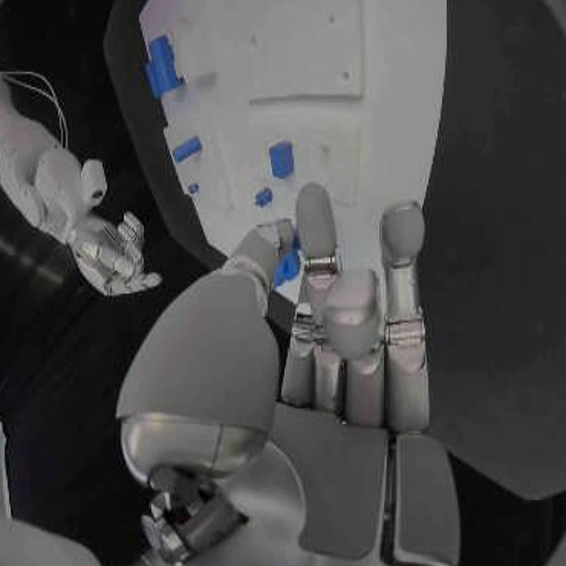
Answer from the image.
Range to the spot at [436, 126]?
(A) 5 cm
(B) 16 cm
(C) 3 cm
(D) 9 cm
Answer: (D) 9 cm
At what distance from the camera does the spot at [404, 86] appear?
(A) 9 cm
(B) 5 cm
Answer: (A) 9 cm
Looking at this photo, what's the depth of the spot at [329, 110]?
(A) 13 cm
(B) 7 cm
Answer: (A) 13 cm
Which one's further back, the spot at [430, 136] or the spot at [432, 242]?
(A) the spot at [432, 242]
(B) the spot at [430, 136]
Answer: (A) the spot at [432, 242]
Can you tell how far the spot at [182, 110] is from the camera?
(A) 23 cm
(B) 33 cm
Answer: (A) 23 cm
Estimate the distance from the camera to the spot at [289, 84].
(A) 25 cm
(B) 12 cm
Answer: (B) 12 cm
